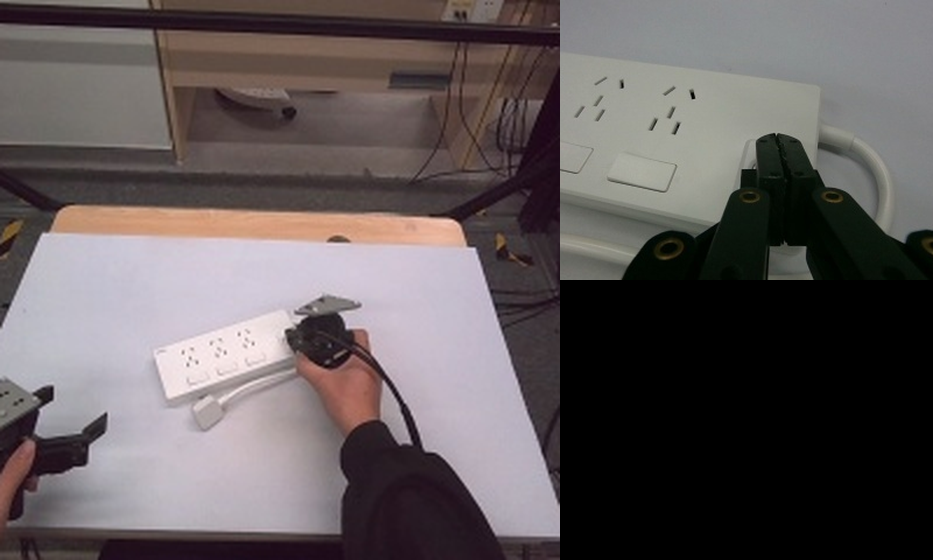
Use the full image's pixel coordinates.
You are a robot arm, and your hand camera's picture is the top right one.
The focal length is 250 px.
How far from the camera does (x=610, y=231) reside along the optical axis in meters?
0.128

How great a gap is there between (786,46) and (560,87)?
152mm

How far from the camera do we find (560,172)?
0.120m

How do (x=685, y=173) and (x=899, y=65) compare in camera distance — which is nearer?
(x=685, y=173)

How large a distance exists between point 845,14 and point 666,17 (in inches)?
6.15

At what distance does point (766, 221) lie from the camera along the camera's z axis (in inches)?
2.36

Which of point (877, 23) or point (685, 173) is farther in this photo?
point (877, 23)

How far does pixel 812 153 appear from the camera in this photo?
10.7 centimetres

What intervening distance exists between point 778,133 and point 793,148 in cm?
3.2

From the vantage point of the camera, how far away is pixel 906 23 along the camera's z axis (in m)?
0.203

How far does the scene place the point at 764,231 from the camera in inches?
2.25

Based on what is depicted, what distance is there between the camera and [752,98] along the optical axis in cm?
13.6

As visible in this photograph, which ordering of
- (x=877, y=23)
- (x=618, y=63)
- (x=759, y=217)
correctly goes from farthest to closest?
(x=877, y=23)
(x=618, y=63)
(x=759, y=217)

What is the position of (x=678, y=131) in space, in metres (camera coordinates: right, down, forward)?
(-0.034, -0.004, 0.128)

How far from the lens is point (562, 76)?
0.155m

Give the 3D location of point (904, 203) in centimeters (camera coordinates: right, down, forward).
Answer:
(8.0, 3.2, 12.6)

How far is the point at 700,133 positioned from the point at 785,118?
4.3 centimetres
